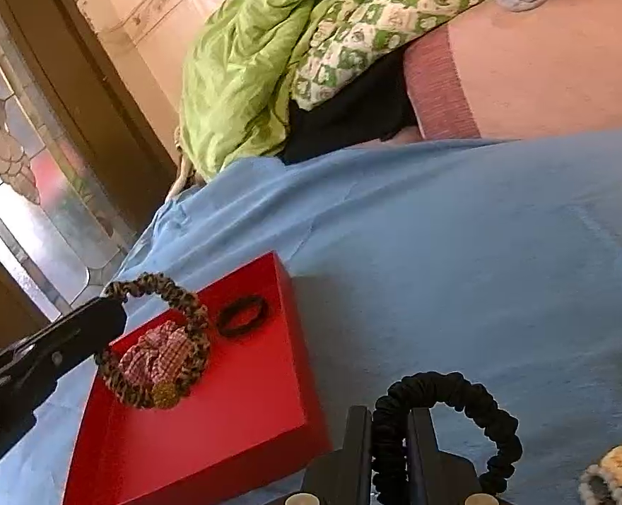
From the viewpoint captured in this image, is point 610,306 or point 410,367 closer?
point 610,306

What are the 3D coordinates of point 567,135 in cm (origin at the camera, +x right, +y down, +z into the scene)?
(29.5, -14.9, 43.5)

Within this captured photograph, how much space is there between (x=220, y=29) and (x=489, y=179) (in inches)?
24.49

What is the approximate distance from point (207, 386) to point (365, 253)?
0.197m

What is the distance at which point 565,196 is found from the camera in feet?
1.116

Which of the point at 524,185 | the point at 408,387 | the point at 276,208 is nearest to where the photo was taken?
the point at 408,387

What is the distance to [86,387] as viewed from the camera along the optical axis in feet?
1.596

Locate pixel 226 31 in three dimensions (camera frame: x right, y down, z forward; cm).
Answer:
(-16.9, -41.1, 72.3)

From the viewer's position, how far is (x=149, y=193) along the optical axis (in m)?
1.241

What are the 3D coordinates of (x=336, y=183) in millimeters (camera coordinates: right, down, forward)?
(33, -93, 585)

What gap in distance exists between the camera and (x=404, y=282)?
0.356m

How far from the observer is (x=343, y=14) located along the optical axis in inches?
24.95

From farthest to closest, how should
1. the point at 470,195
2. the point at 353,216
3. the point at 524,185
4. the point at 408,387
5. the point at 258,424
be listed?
the point at 353,216 > the point at 470,195 > the point at 524,185 > the point at 258,424 > the point at 408,387

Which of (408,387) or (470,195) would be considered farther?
(470,195)

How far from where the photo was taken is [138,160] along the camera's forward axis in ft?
3.980

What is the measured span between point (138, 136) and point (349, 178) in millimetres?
891

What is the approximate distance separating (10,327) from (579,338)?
1.147 meters

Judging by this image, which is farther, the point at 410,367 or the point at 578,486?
the point at 410,367

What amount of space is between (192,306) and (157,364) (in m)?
0.235

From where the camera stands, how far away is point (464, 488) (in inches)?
2.97

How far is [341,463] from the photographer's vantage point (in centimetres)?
9.1

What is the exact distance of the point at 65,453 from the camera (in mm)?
394

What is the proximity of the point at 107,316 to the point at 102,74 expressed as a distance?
1227 millimetres
